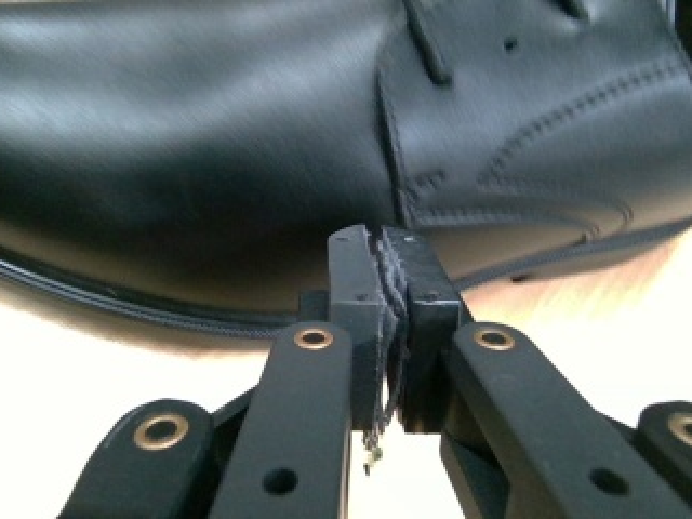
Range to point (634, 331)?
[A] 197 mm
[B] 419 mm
A

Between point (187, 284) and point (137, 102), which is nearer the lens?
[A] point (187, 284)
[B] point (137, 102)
B

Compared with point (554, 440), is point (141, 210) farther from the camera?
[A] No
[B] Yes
B

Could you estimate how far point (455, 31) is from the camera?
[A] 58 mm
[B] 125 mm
B

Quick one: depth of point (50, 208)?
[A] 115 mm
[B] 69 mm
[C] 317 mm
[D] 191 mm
A

